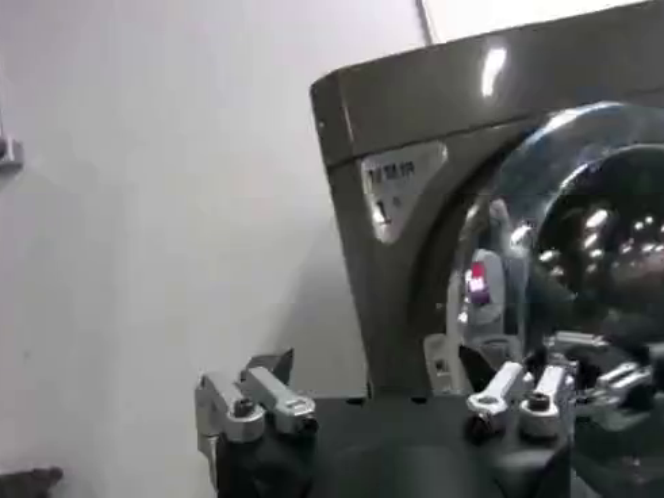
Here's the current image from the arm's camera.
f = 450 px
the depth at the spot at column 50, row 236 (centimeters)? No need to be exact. About 145 cm.
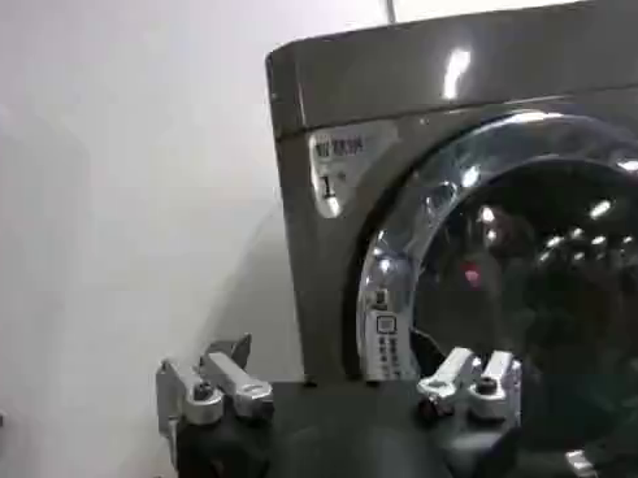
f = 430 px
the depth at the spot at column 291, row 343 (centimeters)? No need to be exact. About 128 cm.
